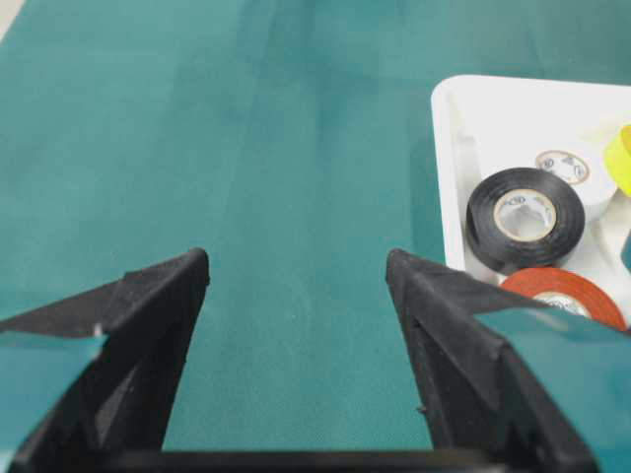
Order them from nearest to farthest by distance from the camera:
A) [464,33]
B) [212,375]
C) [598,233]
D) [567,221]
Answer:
[212,375] < [567,221] < [598,233] < [464,33]

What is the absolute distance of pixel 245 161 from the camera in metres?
0.466

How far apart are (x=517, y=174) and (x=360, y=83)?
0.178m

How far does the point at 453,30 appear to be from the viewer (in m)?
0.595

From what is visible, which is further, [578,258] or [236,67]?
[236,67]

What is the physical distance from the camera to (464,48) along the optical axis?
57.3 centimetres

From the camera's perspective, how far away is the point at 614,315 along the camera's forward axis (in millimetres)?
357

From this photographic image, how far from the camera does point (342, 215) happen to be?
43.3 cm

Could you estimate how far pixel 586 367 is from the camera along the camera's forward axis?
0.270ft

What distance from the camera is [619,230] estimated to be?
1.404ft

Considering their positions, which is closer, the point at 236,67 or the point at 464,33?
the point at 236,67

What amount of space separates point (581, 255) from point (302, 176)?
19.4 cm

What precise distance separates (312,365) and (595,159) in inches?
10.20

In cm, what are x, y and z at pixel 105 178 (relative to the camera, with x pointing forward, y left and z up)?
(45.0, 14.4, 4.7)

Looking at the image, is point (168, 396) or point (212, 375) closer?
point (168, 396)

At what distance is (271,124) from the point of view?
0.494 meters

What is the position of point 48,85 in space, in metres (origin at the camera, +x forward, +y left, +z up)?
(0.519, 0.213, 0.130)

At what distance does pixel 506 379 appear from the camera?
0.288 ft

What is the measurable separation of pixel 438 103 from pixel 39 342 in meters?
0.402

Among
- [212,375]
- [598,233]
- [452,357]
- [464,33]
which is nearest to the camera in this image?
[452,357]

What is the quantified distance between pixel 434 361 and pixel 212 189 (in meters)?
0.336

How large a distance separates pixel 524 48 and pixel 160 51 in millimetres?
324

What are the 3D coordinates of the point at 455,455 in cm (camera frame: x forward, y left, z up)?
(8.8, -2.0, -2.9)
